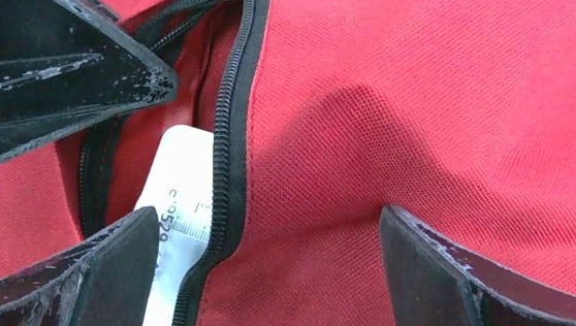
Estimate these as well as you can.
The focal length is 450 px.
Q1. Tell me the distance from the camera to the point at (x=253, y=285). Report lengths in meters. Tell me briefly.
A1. Somewhere near 0.149m.

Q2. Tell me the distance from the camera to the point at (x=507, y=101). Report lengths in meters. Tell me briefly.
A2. Somewhere near 0.143m.

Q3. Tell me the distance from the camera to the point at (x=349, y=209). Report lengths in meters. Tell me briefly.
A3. Somewhere near 0.143m.

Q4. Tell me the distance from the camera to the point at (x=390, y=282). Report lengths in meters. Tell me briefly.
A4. Somewhere near 0.135m.

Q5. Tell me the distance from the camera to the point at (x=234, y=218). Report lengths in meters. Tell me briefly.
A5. Somewhere near 0.133m.

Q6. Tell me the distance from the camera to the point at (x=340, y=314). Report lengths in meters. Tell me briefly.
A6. Somewhere near 0.147m.

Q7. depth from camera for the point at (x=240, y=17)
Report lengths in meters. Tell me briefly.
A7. Approximately 0.169m.

